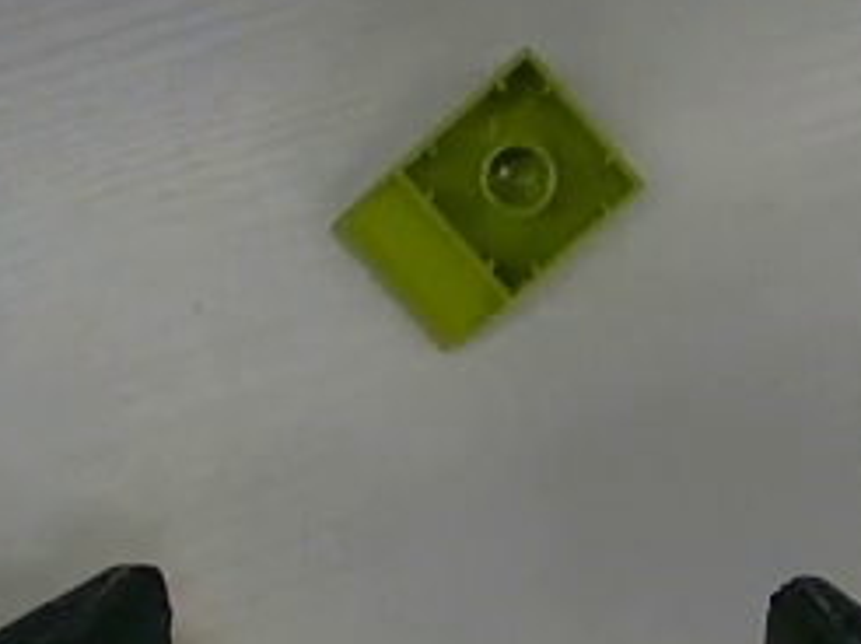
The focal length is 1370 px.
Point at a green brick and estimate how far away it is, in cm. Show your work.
Location: (516, 180)
Edge pixels: (393, 291), (585, 117)
Apparent size = sqrt((585 - 393)^2 + (291 - 117)^2) = 259 px
Physical size ≈ 4.7 cm
Distance = focal length * physical size / apparent size = 1370 * 4.7 / 259 = 24.9 cm
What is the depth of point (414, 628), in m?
0.276
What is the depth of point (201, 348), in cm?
26.3
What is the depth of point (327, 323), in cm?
26.4
